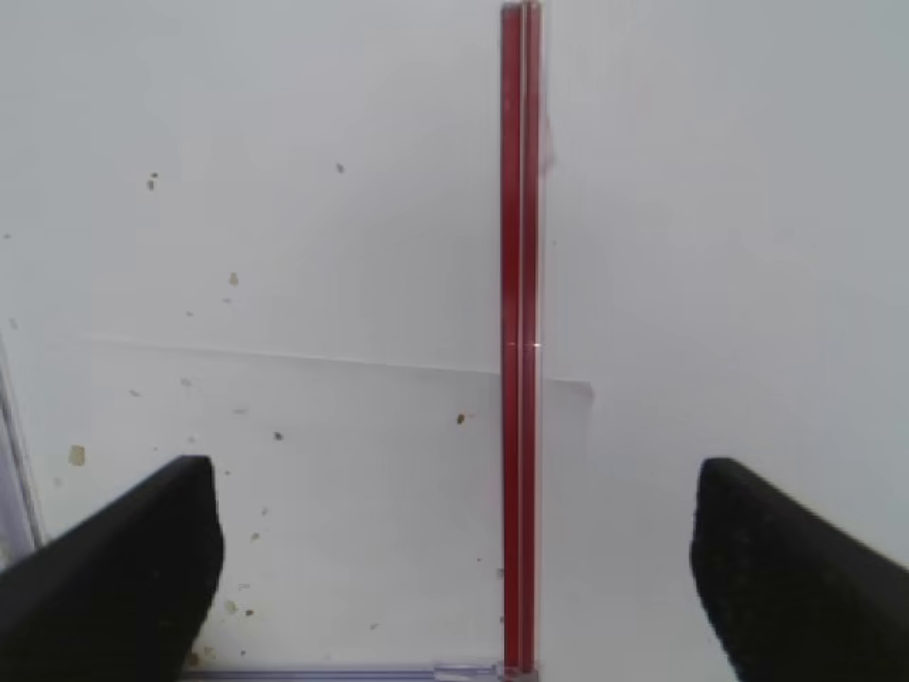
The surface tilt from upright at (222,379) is 90 deg.
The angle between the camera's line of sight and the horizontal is 71 deg.
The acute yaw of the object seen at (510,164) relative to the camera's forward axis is 5 deg.
